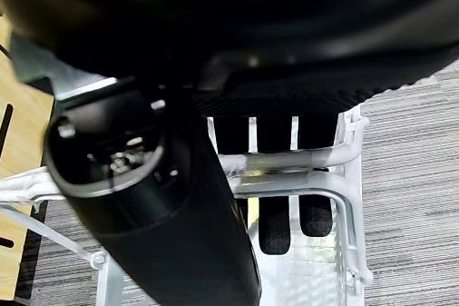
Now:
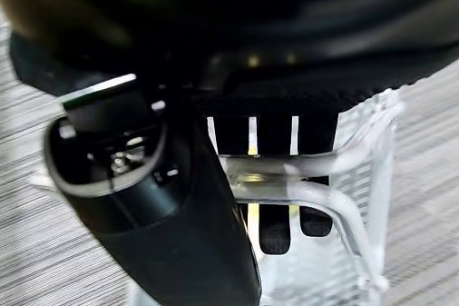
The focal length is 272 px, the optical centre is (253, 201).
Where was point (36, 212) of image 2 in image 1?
hidden
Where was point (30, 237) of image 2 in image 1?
hidden
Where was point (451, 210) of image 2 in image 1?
out of view
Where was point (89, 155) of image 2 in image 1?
on the gripper
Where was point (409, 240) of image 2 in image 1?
out of view
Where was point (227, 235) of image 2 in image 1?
on the gripper
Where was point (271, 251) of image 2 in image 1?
on the gripper
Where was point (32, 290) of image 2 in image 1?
hidden
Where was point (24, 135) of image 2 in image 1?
hidden
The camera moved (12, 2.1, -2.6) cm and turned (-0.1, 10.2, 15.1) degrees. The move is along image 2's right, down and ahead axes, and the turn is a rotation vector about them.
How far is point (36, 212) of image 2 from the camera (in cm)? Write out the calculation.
In image 1: hidden, so can't triangulate
Estimated depth ≈ 70.8 cm
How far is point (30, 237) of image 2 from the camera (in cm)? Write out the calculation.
In image 1: hidden, so can't triangulate
Estimated depth ≈ 68.3 cm
